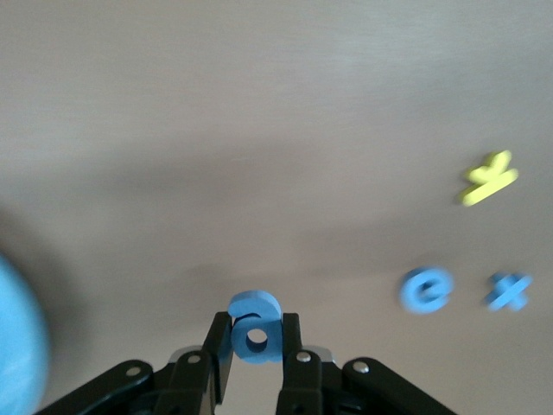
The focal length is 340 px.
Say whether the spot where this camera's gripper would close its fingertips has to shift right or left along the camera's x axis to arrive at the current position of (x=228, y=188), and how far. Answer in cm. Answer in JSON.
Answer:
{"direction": "left", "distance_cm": 2.1}

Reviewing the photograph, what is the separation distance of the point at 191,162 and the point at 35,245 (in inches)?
4.70

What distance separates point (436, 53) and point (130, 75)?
180 millimetres

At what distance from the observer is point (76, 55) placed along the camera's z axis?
190 millimetres

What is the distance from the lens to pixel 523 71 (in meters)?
0.20

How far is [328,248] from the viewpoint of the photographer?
0.743 ft

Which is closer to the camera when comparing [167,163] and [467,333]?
[167,163]

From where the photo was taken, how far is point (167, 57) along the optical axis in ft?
0.63

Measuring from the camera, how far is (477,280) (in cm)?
23.7

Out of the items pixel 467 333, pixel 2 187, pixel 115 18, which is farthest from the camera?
pixel 467 333

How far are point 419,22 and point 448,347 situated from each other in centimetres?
22.6

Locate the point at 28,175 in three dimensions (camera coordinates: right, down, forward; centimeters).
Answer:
(-15.6, -2.1, 20.7)

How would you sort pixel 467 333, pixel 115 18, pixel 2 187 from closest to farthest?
pixel 115 18, pixel 2 187, pixel 467 333

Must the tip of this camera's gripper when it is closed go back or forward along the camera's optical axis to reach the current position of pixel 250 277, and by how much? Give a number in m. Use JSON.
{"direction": "forward", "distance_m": 0.066}

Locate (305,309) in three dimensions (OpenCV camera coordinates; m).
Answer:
(0.019, 0.072, 0.238)

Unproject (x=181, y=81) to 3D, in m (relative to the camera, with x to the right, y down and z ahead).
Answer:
(-0.057, -0.075, 0.195)

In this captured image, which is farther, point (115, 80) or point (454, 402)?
point (454, 402)

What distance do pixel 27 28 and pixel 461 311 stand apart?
331 millimetres

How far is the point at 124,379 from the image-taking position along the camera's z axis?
104mm

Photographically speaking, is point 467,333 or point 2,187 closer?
point 2,187

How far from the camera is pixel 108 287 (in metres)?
0.23

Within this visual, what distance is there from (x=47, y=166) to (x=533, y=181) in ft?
1.02

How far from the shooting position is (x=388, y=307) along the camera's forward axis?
24.0 cm

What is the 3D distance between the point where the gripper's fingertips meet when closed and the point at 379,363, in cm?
7.0

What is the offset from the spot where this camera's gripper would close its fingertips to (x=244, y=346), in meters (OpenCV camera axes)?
(-0.004, 0.002, -0.015)

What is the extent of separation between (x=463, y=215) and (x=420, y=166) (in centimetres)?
4.7

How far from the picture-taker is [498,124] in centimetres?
20.7
